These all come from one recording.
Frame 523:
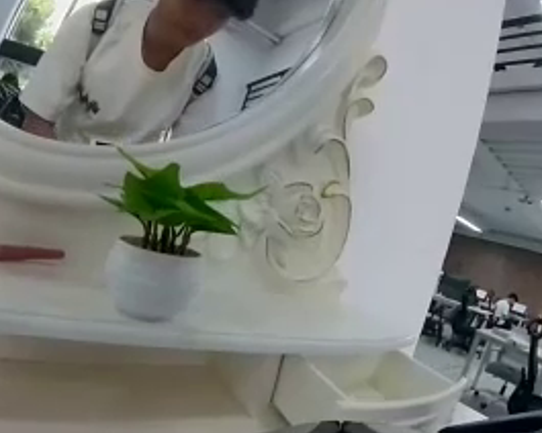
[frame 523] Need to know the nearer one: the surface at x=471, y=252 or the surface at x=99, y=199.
The surface at x=99, y=199
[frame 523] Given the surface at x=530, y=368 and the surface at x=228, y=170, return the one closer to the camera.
The surface at x=228, y=170
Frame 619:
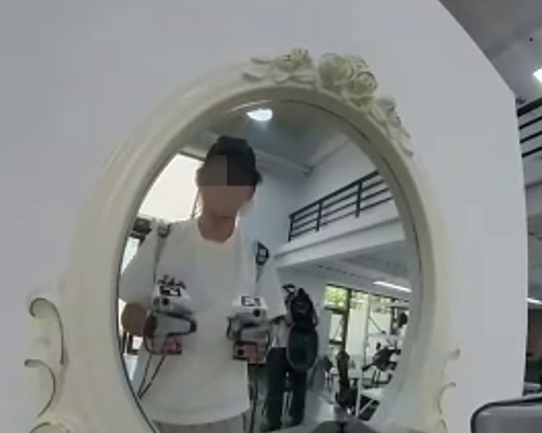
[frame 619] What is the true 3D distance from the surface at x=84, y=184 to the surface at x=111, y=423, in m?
0.259 m
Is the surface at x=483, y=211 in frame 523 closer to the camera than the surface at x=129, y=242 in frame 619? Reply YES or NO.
NO
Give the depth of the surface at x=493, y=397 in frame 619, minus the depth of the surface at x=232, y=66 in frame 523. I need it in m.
0.170 m
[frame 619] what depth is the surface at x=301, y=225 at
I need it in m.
0.439 m
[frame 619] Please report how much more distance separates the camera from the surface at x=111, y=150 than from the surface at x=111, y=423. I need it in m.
0.075 m
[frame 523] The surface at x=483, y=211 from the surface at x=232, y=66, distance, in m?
5.011 m
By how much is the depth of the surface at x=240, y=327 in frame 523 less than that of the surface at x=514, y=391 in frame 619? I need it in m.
0.312 m
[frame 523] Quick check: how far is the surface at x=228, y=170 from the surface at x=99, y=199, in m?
0.116 m
